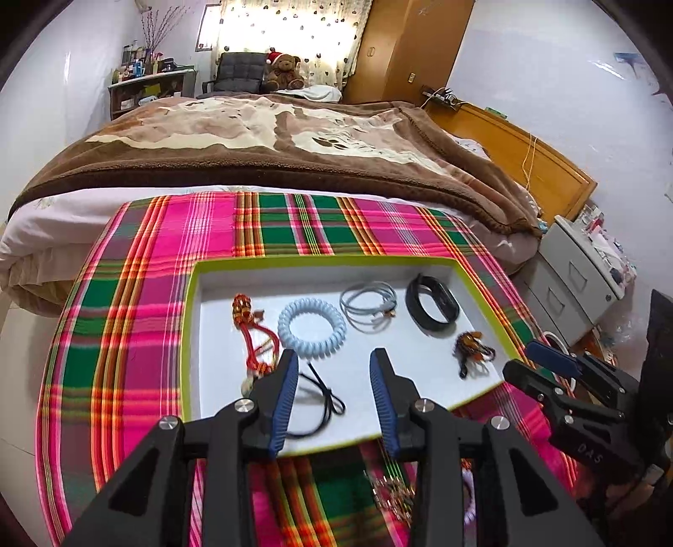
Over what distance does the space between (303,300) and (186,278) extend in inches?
4.48

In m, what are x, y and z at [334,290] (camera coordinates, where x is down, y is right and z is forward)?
(0.001, 0.002, 0.242)

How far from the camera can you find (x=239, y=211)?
29.7 centimetres

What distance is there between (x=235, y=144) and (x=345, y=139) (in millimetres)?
475

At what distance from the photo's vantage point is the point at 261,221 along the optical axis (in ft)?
0.969

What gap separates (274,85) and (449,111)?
57.76 inches

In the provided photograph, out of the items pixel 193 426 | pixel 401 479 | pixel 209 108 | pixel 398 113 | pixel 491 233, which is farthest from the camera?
pixel 398 113

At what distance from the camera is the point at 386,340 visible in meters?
0.220

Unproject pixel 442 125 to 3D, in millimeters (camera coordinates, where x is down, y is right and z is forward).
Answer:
(-1205, 806, 1497)

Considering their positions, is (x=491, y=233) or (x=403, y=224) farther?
(x=491, y=233)

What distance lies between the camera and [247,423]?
0.071m

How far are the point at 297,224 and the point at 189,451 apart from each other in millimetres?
277

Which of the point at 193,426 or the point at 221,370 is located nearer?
the point at 193,426

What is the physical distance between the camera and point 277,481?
127 mm

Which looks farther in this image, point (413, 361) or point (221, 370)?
point (413, 361)

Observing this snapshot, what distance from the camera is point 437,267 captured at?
0.278 m

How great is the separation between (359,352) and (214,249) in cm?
17.7

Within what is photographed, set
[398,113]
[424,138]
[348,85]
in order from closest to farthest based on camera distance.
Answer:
[424,138]
[398,113]
[348,85]

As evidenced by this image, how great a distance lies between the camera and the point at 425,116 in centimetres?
139.0

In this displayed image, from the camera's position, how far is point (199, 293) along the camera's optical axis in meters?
0.197

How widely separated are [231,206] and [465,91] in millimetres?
2063

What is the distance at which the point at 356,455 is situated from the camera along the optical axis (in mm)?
150

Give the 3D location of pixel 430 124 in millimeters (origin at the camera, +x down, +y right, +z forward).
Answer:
(-1000, 596, 1255)
